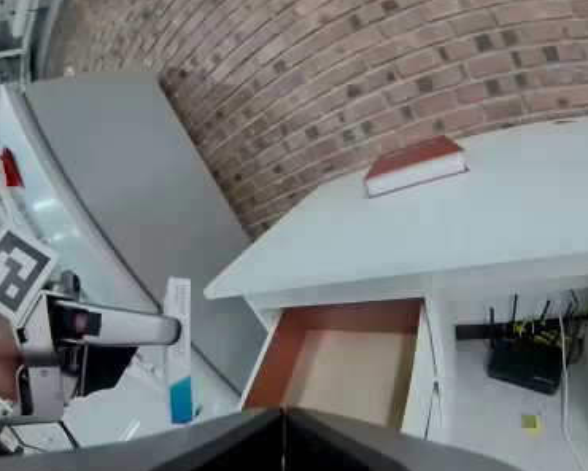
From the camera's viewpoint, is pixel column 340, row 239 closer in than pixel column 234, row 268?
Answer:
yep
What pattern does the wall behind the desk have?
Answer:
It has a brick pattern, with reddish-brown bricks and some darker ones among them.
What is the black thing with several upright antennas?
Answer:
It looks like a wireless router.
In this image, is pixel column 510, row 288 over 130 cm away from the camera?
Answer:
nope
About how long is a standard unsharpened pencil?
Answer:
A standard unsharpened pencil is about 19 centimetres long.
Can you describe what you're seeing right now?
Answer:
I see a white desk with a red-covered book on top and an open, empty drawer, next to a brick wall and a grey cabinet, with a robot arm or gripper holding a white and blue box on the left.
